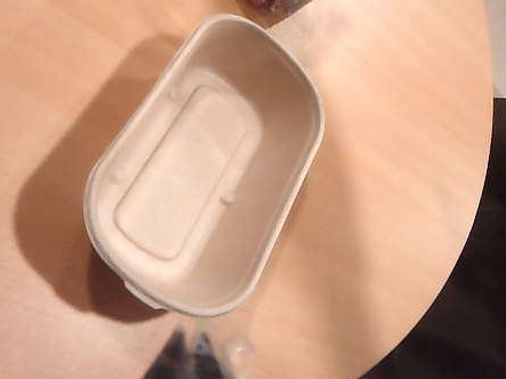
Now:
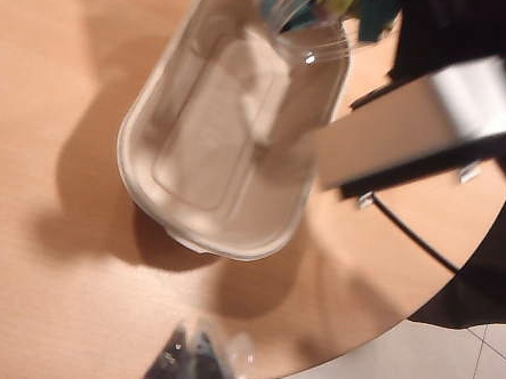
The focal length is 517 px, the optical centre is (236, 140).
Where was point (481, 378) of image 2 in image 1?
out of view
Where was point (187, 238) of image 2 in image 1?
[142, 290]
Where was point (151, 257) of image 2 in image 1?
[102, 305]
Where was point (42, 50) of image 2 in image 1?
[19, 81]
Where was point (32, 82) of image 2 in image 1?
[4, 112]
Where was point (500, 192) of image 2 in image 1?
[446, 267]
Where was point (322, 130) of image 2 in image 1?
moved
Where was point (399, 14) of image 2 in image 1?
moved
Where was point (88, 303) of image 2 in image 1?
[30, 348]
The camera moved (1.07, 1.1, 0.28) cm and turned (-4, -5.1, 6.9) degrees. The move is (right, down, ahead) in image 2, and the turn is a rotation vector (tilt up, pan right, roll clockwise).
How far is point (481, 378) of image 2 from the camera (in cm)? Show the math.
Same point in image 1: out of view, so can't triangulate
Depth by eye ≈ 128.7 cm
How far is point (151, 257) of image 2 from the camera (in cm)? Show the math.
Same point in image 1: (102, 305)
Lens distortion: small
With the camera's turn undone = (102, 305) rotated by (4, 5.1, -6.9) degrees = (170, 275)
Parallax in x = 170 - 151 = 19 px
Pixels from centre = 170 - 236 = -66 px
Depth = (focal length * move right - pixels from centre * move ahead) / parallax = (517 * 1.07 - (-66) * 0.28) / 19 = (553.19 - (-18.48)) / 19 = 571.67 / 19 = 30.1 cm
